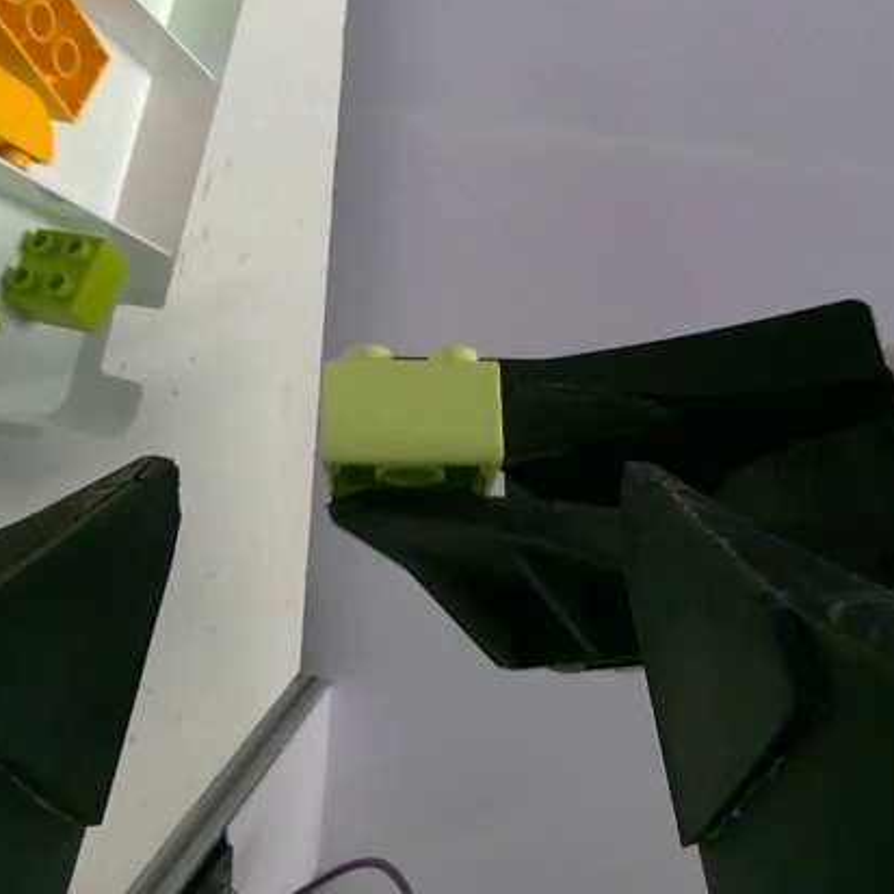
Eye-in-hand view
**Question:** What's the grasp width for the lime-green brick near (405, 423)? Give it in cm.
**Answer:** 2.5

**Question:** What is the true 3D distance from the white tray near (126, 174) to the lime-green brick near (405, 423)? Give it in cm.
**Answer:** 26.0

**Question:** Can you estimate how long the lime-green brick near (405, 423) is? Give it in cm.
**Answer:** 3.5

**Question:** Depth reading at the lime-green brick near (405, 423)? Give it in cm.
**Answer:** 16.4

